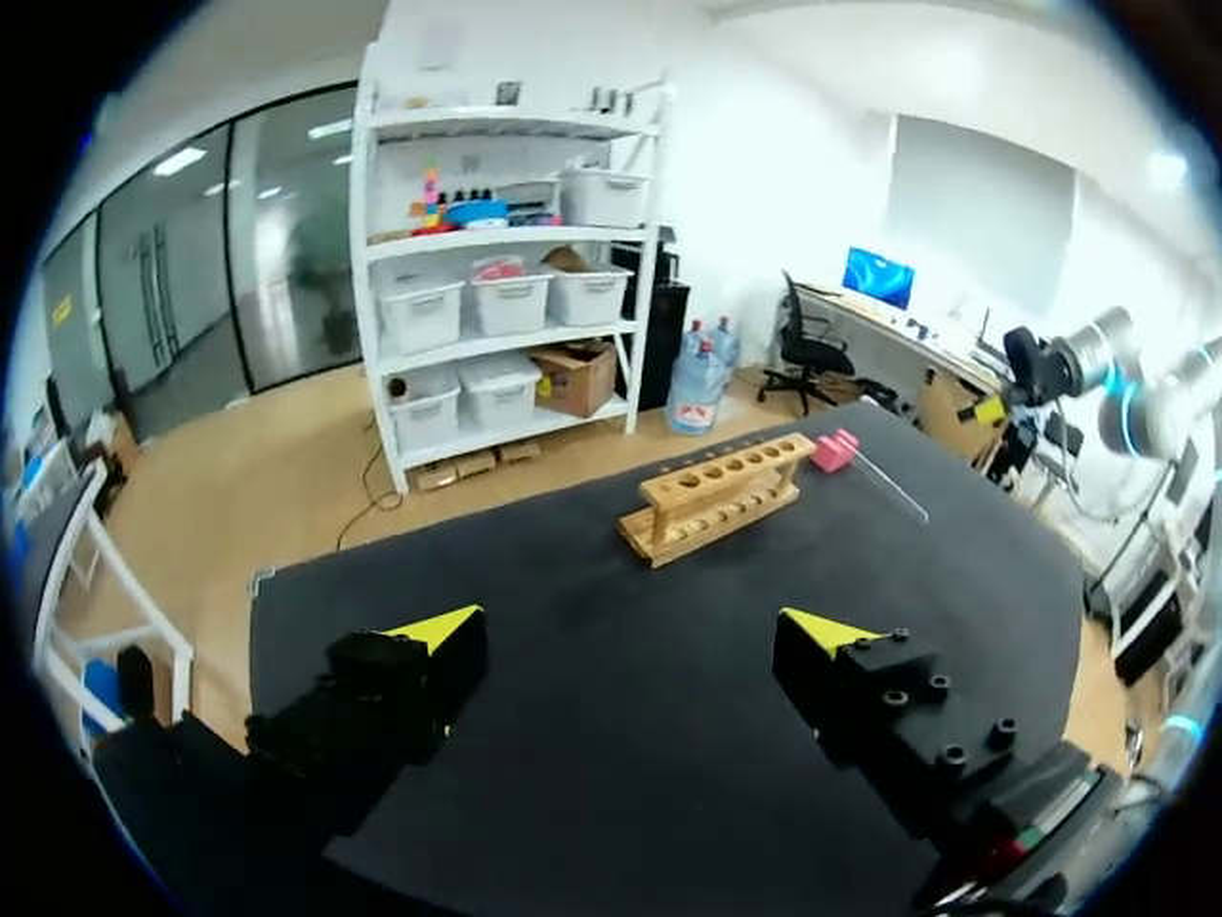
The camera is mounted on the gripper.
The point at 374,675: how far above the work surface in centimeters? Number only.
23.6
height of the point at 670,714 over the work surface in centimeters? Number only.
0.0
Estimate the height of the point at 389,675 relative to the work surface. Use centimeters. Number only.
23.6
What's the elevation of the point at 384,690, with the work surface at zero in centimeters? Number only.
23.4
